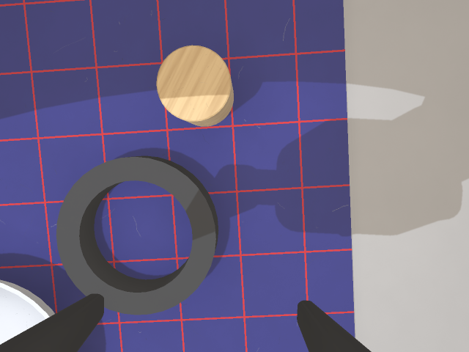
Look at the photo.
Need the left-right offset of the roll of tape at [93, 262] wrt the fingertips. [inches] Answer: left: 3.2 inches
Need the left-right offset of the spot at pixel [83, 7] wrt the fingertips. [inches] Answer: left: 3.5 inches
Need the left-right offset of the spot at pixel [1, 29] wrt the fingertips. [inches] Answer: left: 5.8 inches
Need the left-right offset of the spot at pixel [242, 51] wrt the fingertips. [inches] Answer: right: 0.9 inches
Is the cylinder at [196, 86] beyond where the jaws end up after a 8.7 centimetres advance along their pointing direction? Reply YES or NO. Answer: NO
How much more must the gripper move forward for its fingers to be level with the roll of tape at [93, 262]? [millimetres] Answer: 87 millimetres
